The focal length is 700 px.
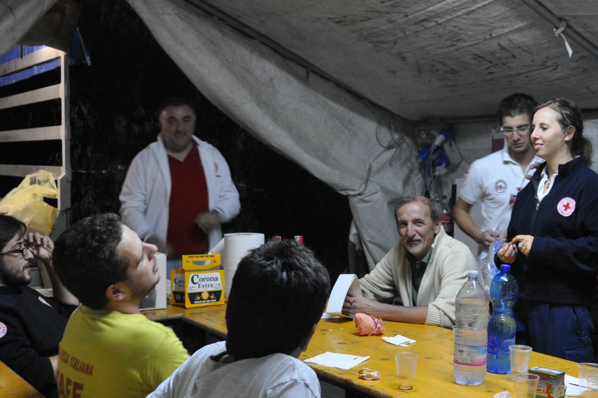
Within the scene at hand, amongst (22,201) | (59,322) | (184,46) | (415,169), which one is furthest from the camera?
(415,169)

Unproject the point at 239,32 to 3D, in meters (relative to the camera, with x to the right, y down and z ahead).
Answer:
(-0.38, -1.08, 4.64)

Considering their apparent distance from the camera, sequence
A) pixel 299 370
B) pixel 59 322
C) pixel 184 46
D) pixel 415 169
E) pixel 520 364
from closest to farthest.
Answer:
1. pixel 299 370
2. pixel 520 364
3. pixel 59 322
4. pixel 184 46
5. pixel 415 169

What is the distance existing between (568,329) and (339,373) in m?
1.16

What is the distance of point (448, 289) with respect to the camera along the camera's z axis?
3292mm

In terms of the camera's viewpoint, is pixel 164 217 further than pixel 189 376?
Yes

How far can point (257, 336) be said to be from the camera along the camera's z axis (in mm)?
1403

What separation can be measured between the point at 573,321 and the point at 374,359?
3.20 ft

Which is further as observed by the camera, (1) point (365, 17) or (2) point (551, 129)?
(1) point (365, 17)

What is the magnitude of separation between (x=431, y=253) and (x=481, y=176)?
3.50ft

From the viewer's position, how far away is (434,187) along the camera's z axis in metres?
5.60

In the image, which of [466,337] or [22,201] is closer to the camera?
[466,337]

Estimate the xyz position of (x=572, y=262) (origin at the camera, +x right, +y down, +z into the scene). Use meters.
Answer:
(1.18, 0.28, 2.96)

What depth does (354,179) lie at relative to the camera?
5.18m

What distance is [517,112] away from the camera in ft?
13.0

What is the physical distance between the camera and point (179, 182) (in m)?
4.46

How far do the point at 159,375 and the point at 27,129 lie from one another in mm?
6420

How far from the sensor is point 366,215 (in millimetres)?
5246

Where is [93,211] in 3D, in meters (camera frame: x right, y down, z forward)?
(-2.04, 0.13, 7.12)

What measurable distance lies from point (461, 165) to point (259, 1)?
212 cm

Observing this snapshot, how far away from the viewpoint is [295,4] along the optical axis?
4.13 m

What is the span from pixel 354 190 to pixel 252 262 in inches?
149

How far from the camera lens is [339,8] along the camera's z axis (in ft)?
13.3
